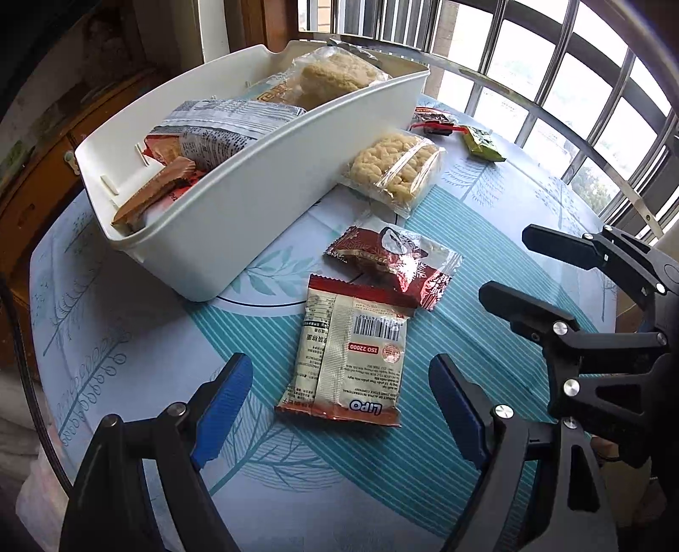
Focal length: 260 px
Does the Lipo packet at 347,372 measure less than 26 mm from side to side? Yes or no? No
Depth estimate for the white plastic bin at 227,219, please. Around 12.1 cm
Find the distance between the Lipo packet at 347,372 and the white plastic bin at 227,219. Around 10.1 cm
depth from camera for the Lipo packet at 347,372 Around 13.4 cm
